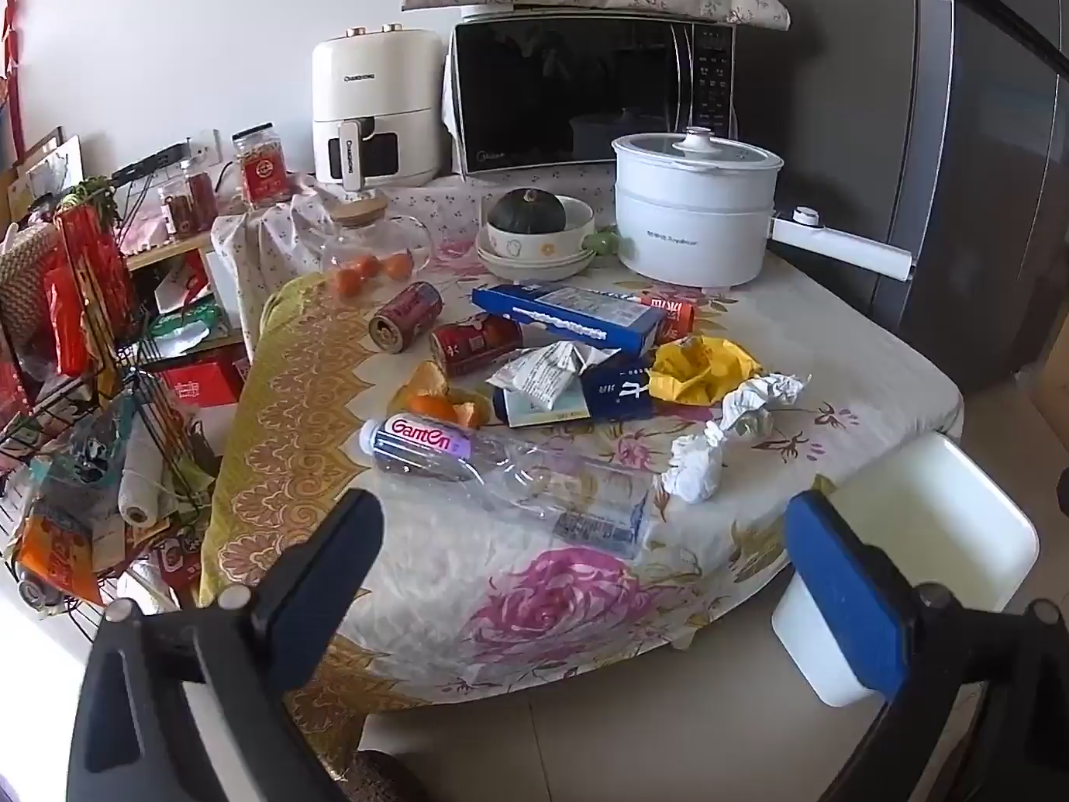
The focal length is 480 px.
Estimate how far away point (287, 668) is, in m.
0.06
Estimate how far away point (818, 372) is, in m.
0.47
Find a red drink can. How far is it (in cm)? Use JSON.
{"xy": [410, 314], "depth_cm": 50.5}
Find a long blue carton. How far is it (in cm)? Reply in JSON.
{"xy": [604, 321], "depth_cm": 41.6}
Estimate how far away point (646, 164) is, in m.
0.54
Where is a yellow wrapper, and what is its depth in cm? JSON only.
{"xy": [694, 370], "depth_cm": 40.6}
